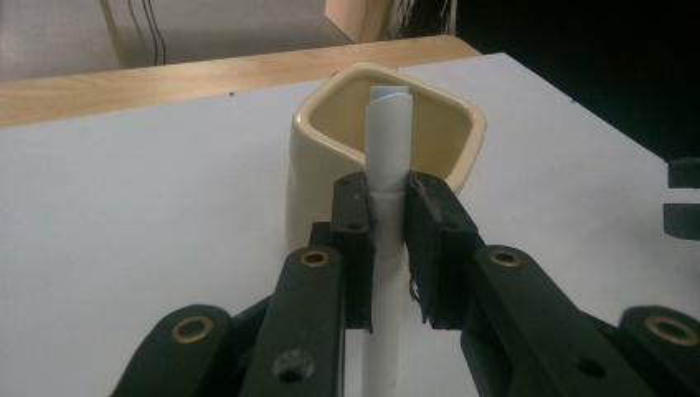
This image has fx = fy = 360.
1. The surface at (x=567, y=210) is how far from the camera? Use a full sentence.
The camera sees the surface at (x=567, y=210) at a depth of 31.4cm.
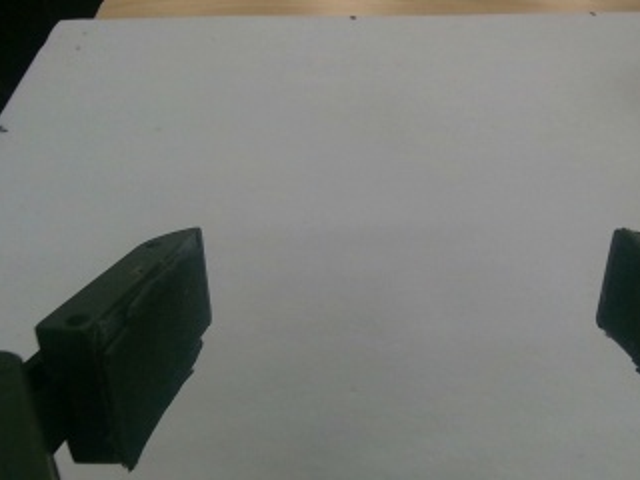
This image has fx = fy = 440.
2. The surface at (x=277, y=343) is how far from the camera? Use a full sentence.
The camera sees the surface at (x=277, y=343) at a depth of 15.5cm.
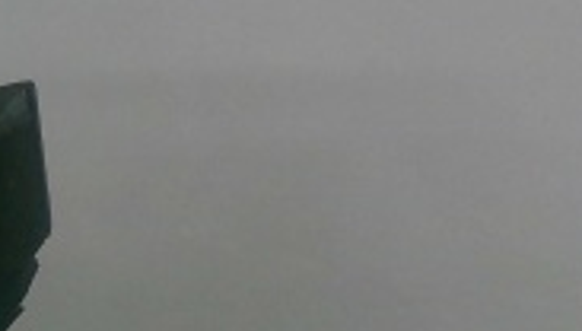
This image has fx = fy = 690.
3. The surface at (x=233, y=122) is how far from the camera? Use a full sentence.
The camera sees the surface at (x=233, y=122) at a depth of 17.3cm.
